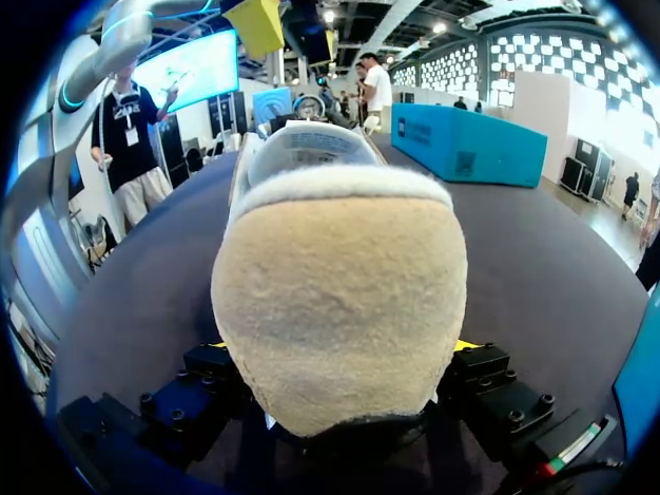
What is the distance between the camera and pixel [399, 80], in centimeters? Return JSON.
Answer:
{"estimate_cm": 491}
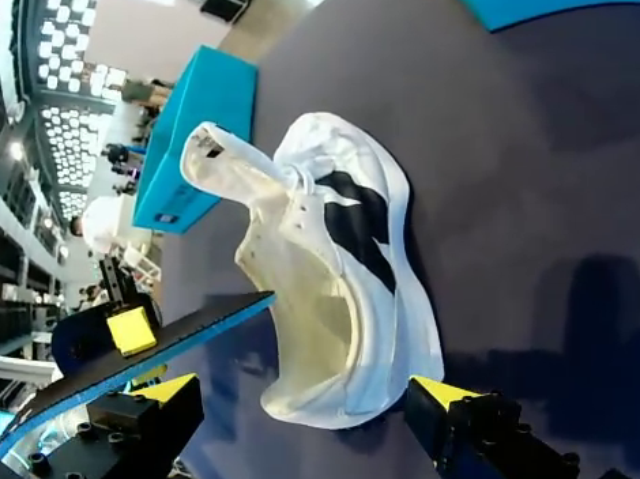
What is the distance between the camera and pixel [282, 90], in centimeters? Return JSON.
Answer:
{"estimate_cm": 44}
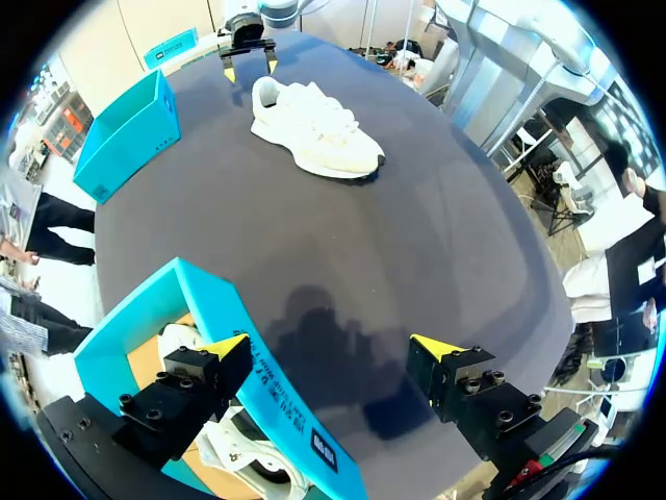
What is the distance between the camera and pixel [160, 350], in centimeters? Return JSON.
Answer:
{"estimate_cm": 21}
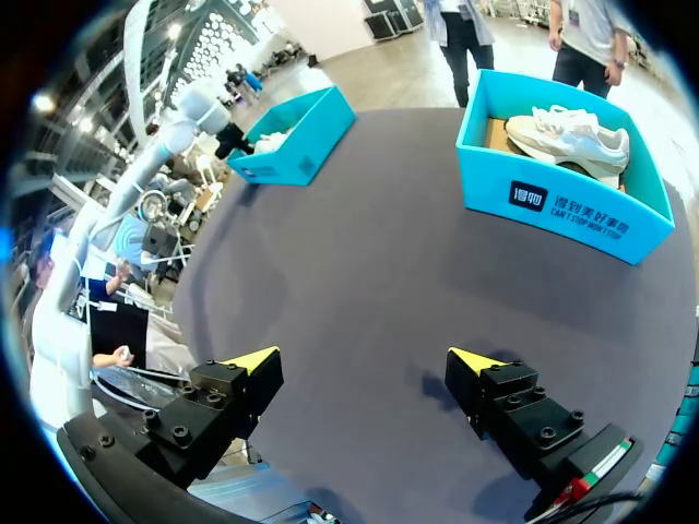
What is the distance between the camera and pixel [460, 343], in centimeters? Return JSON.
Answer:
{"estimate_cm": 30}
